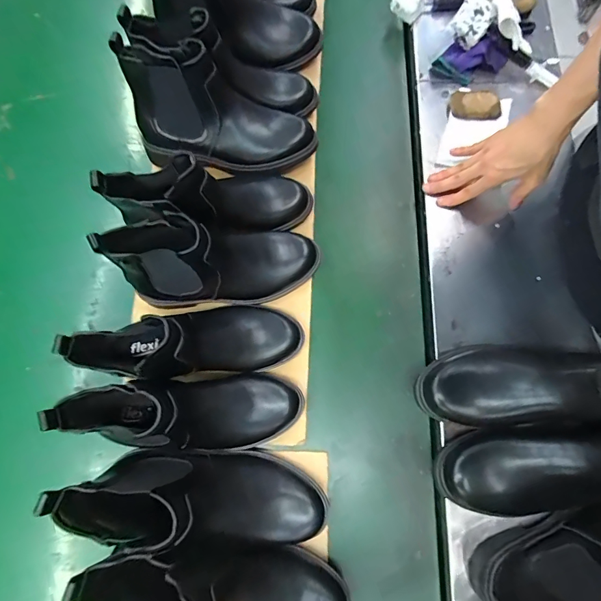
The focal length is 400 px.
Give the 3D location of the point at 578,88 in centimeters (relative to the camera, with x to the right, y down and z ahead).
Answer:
(29.8, -22.7, 42.9)

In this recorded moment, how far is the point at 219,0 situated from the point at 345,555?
75.3 cm

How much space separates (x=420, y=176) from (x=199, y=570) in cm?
57.7

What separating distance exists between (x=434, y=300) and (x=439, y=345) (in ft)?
0.203

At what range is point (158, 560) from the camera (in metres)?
0.362

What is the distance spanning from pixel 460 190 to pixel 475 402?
288 millimetres

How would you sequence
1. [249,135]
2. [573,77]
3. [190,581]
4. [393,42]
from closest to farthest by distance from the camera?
[190,581] < [573,77] < [249,135] < [393,42]

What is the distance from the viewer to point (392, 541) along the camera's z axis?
1.661ft

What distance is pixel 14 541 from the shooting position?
0.505 meters

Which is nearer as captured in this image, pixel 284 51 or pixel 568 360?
pixel 568 360

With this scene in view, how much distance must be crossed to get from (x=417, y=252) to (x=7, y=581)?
67.6cm

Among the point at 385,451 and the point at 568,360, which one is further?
the point at 385,451

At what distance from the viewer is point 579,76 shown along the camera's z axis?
42.7 cm

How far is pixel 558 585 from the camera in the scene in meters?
0.378

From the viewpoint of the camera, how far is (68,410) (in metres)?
0.397

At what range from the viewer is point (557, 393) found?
421mm

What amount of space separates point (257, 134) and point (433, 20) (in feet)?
1.337

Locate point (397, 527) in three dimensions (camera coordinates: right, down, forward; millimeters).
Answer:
(123, 289, 509)

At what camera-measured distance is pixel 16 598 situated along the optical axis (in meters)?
0.488

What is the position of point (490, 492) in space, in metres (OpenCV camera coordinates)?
(0.214, 0.216, 0.450)

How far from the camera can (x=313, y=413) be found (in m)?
0.530

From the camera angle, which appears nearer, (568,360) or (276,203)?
(568,360)

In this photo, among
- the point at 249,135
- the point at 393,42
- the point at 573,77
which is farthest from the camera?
the point at 393,42
